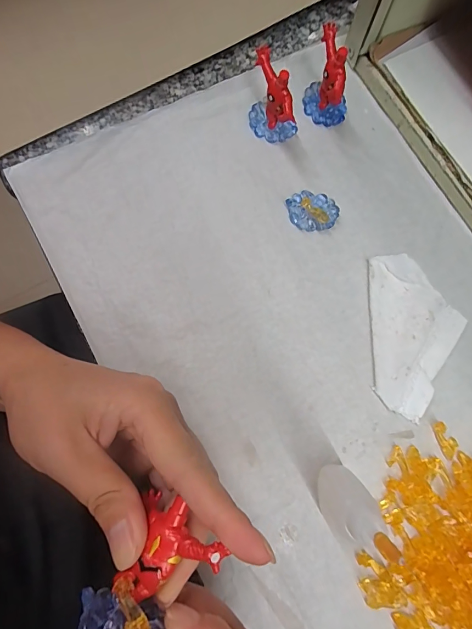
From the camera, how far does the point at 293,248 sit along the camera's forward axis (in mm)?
252

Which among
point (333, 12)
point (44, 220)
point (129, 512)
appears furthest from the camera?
point (333, 12)

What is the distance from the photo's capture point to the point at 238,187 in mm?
260

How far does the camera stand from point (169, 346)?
235 millimetres

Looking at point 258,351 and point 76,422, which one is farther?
point 258,351

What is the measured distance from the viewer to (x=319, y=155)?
0.874 feet

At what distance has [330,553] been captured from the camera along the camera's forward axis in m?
0.211

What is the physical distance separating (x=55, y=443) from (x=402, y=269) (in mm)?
233

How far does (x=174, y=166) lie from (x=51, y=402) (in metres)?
0.190

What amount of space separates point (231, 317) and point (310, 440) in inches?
3.77

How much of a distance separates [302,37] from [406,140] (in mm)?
123

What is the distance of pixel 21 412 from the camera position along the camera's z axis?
149 millimetres

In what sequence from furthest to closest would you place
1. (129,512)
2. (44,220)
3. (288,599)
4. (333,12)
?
(333,12) → (44,220) → (288,599) → (129,512)

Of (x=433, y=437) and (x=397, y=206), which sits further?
(x=397, y=206)

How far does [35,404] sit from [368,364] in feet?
0.638

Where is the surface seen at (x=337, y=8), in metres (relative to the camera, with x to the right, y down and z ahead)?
(0.083, -0.252, 0.285)

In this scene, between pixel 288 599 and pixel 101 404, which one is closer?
pixel 101 404

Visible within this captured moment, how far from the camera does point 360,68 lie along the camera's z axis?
0.273m

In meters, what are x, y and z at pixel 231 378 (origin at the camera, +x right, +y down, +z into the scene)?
(-0.003, 0.043, 0.231)

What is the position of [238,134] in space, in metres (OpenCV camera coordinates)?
(0.002, -0.138, 0.266)

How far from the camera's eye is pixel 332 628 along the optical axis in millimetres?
202

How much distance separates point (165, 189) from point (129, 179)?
0.092 ft

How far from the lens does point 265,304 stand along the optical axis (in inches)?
9.58
